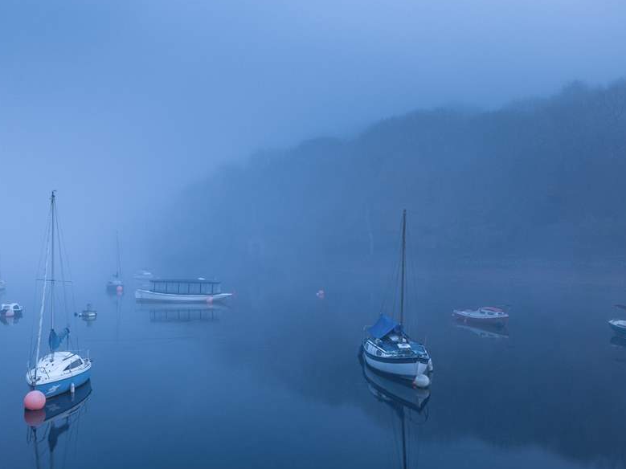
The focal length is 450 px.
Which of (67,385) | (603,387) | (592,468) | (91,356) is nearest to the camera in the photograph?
(592,468)

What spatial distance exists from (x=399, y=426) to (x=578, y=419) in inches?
437

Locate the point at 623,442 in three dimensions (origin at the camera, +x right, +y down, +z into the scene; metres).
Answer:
(16.68, 11.26, 26.36)

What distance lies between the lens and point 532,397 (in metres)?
32.7

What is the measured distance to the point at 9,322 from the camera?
60538 millimetres

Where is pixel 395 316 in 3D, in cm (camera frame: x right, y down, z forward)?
(1095, 1119, 6271)

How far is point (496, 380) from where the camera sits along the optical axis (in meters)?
36.3

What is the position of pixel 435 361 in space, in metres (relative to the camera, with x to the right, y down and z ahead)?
(10.47, 11.13, 40.78)

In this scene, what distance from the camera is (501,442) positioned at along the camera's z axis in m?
26.2

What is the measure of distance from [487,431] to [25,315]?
225 ft

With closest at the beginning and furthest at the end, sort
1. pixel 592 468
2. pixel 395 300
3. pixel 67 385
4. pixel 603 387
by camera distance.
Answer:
1. pixel 592 468
2. pixel 67 385
3. pixel 603 387
4. pixel 395 300

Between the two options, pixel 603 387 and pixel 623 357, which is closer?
pixel 603 387

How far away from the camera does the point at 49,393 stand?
93.2 feet

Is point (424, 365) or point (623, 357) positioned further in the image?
point (623, 357)

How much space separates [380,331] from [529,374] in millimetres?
11953

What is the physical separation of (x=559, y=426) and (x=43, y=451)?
29008mm

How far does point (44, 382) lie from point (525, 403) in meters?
31.5

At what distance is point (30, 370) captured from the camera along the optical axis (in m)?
28.2

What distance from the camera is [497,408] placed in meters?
30.6

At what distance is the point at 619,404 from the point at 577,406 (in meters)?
2.80

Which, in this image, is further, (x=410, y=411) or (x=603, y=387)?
(x=603, y=387)

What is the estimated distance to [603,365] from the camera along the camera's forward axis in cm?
4076

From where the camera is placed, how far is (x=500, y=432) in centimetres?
2721
